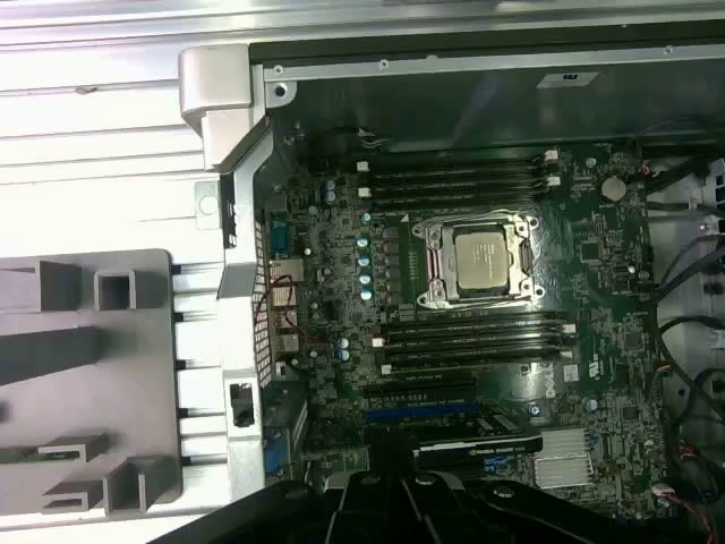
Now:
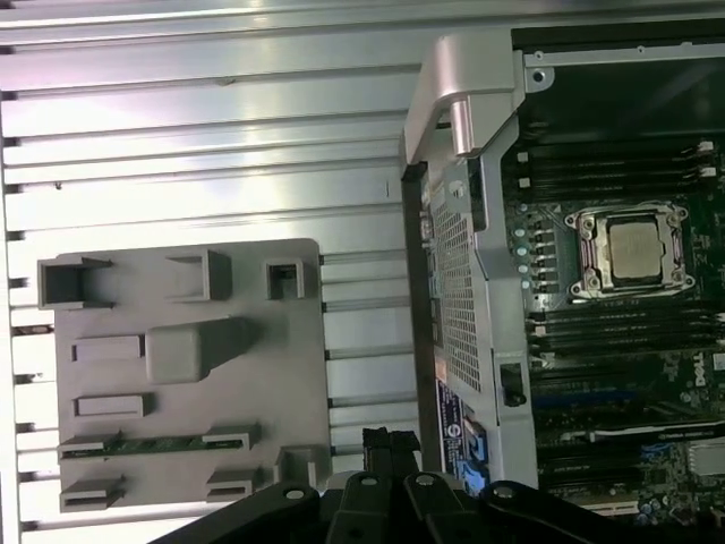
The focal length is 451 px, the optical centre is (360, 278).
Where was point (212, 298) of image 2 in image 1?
[45, 309]
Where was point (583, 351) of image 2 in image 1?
[429, 363]
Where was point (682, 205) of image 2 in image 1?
[533, 214]
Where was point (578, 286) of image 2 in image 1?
[425, 296]
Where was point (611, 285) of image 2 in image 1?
[456, 295]
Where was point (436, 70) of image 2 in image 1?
[182, 85]
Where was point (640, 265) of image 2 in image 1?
[486, 276]
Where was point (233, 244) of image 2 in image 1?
[83, 254]
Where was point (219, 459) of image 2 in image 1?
[66, 470]
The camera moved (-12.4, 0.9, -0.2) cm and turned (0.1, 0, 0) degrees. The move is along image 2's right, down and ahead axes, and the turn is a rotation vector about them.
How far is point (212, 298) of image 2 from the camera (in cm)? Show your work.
Match in image 1: (45, 309)
Lens distortion: small
With the camera's turn undone = (45, 309) rotated by (-0.1, 0, 0) degrees = (45, 310)
Disparity in x = 45 - 212 = -167 px
Pixels from centre = 45 - 360 = -315 px
Depth = (focal length × move right - pixels from centre × move ahead) / disparity = (451 × (-12.4) - (-315) × (-0.2)) / (-167) = (-5592.4 - 63) / (-167) = -5655.4 / (-167) = 33.9 cm
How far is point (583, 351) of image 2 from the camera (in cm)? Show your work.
Match in image 1: (429, 363)
Lens distortion: small
With the camera's turn undone = (429, 363) rotated by (-0.1, 0, 0) degrees = (429, 364)
Disparity in x = 429 - 583 = -154 px
Pixels from centre = 429 - 360 = 69 px
Depth = (focal length × move right - pixels from centre × move ahead) / disparity = (451 × (-12.4) - 69 × (-0.2)) / (-154) = (-5592.4 - (-13.8)) / (-154) = -5578.6 / (-154) = 36.2 cm
